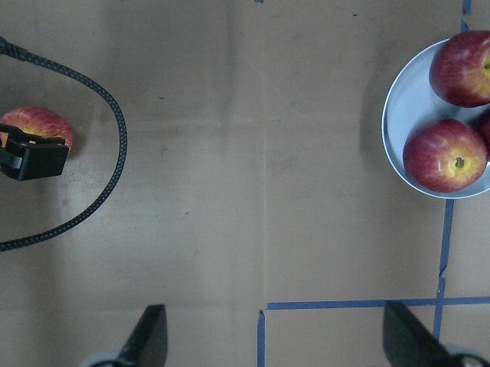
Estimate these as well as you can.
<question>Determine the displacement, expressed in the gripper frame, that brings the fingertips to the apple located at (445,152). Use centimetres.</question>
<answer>right 19.0 cm, up 6.9 cm, forward 21.5 cm</answer>
